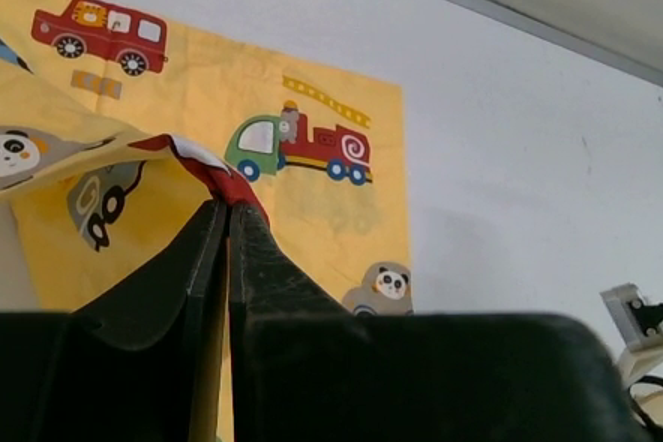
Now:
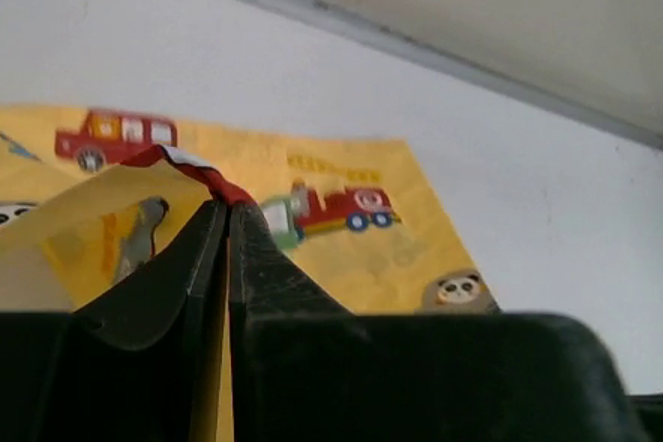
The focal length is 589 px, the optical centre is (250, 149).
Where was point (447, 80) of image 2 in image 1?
[484, 22]
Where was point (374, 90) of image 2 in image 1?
[409, 29]
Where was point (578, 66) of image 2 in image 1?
[621, 11]
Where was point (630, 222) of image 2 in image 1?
out of view
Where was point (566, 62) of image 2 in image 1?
[609, 6]
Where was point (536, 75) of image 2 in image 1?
[576, 21]
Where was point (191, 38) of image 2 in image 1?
out of view
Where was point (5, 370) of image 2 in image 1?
on the gripper
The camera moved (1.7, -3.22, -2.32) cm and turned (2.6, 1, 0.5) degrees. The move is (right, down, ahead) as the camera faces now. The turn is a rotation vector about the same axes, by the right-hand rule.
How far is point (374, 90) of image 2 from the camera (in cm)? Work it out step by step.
Match in image 1: (409, 29)
Lens distortion: small
Corrected for the turn = (409, 29) rotated by (-2.6, -1, -0.5) degrees = (396, 56)
Disparity in y = 56 - 90 = -34 px
Pixels from centre = 56 - 149 = -93 px
Depth = (focal length * move down - pixels from centre * move ahead) / disparity = (589 * (-3.22) - (-93) * (-2.32)) / (-34) = (-1896.58 - 215.76) / (-34) = -2112.34 / (-34) = 62.1 cm
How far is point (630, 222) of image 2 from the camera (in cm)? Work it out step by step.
Match in image 1: out of view, so can't triangulate
Depth ~ 72.7 cm
